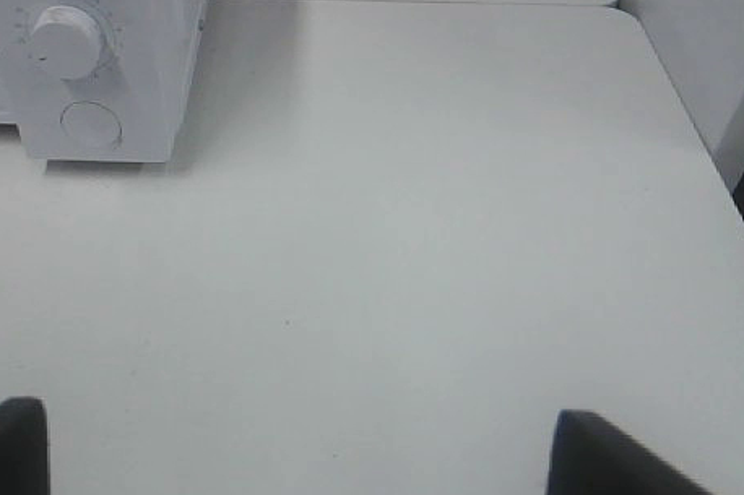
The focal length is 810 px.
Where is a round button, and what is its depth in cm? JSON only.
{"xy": [91, 125], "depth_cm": 50.0}
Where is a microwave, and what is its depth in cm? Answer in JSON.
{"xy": [34, 10], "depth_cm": 44.5}
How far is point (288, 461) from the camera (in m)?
0.389
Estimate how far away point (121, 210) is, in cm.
51.1
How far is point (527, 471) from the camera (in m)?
0.388
